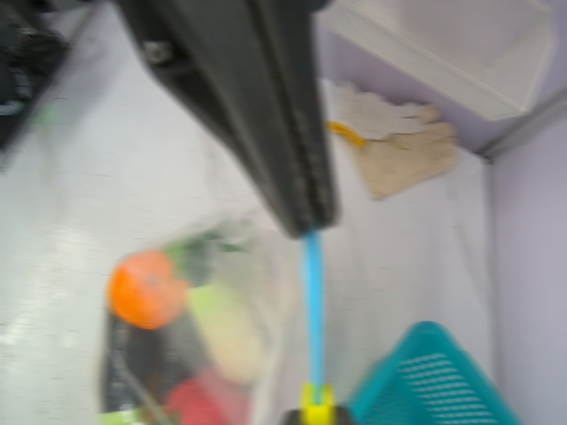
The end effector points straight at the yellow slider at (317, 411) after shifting 0.2 cm right and 1.2 cm up.
